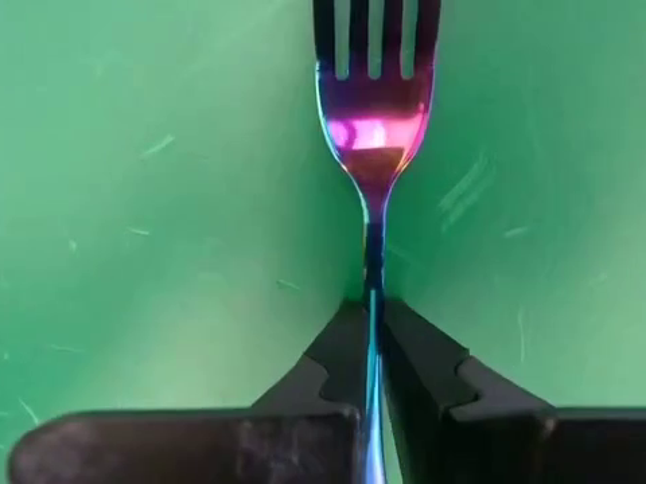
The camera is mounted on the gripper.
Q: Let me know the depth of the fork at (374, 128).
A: Approx. 8.6 cm.
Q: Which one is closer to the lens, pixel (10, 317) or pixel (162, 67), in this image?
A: Pixel (162, 67).
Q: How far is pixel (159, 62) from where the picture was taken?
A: Approx. 8.4 cm.
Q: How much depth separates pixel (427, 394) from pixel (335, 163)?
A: Approx. 2.6 cm.
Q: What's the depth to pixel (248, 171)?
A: Approx. 9.1 cm.
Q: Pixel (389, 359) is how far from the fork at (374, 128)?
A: Approx. 4.5 cm.
